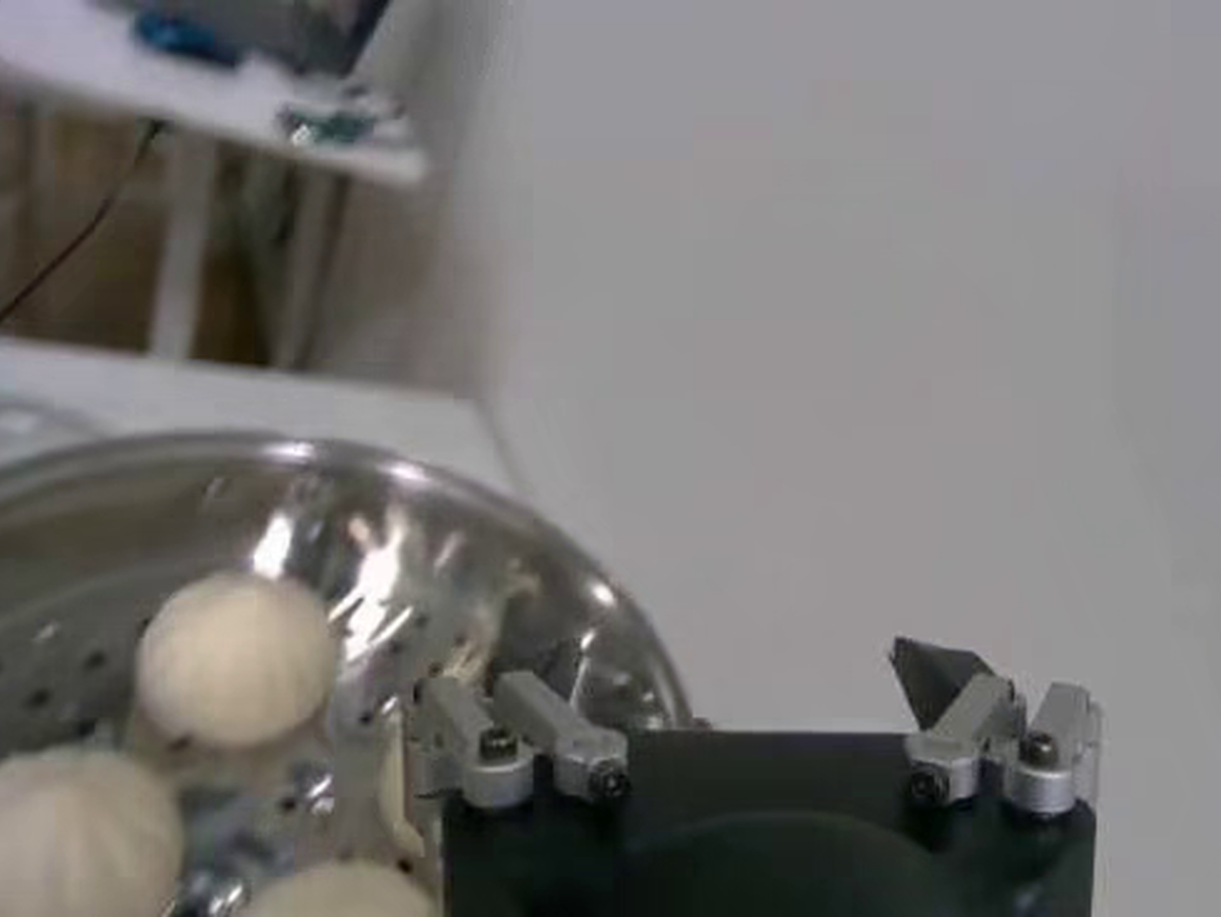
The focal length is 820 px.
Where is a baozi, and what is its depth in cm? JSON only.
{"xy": [232, 661], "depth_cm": 32.0}
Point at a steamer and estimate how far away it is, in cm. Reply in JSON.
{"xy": [43, 502], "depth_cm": 31.8}
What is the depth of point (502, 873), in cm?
12.8
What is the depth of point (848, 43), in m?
0.51
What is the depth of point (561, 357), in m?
0.79
